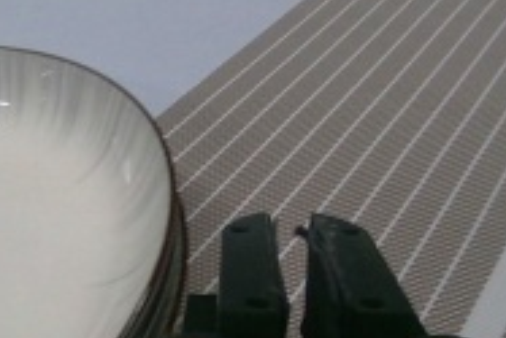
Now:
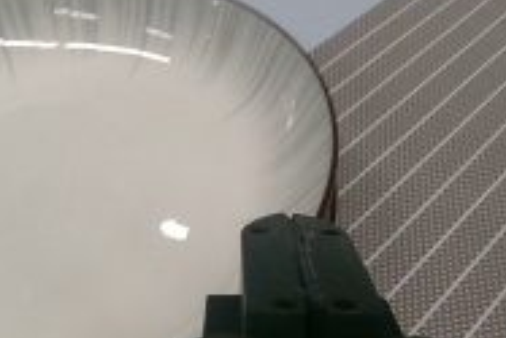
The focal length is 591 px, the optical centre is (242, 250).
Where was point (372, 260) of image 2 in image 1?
hidden
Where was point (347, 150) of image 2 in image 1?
[211, 198]
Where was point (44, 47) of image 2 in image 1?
out of view
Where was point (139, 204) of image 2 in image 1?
out of view
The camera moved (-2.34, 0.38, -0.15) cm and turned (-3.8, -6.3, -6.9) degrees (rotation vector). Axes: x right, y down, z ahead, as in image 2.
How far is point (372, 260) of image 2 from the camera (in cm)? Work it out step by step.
Same point in image 1: hidden, so can't triangulate
Depth ~ 19.0 cm
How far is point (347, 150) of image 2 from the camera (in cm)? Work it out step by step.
Same point in image 1: (211, 198)
Lens distortion: small
Without the rotation = (211, 198) rotated by (3.8, 6.3, 6.9) degrees = (285, 159)
Disparity in x = 285 - 347 = -62 px
Pixels from centre = 285 - 242 = 43 px
Depth = (focal length * move right - pixels from centre * move ahead) / disparity = (591 * (-2.34) - 43 * (-0.15)) / (-62) = (-1382.94 - (-6.45)) / (-62) = -1376.49 / (-62) = 22.2 cm
